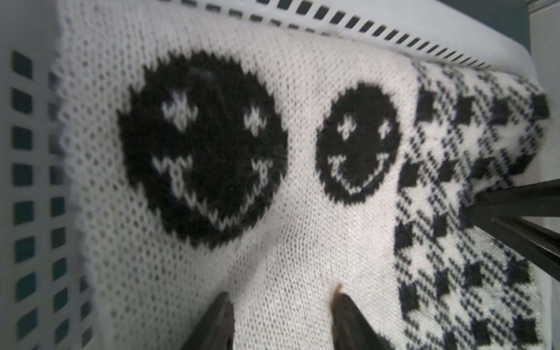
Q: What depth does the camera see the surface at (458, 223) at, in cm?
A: 17.3
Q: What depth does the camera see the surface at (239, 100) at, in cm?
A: 9.4
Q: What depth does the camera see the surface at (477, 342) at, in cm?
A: 18.1
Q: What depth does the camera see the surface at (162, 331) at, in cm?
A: 8.0
